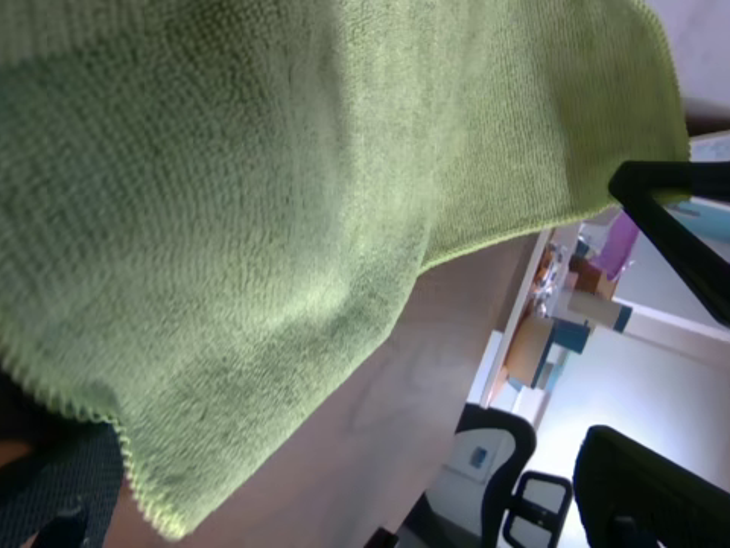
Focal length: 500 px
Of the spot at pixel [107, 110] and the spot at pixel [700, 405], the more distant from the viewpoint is the spot at pixel [700, 405].
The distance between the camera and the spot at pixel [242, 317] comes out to 13.1cm.
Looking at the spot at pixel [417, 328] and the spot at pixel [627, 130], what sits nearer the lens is the spot at pixel [627, 130].
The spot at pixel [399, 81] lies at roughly 16.9cm from the camera.
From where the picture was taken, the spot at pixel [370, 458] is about 34.0cm away.
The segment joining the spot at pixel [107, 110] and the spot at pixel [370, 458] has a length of 30.7cm.
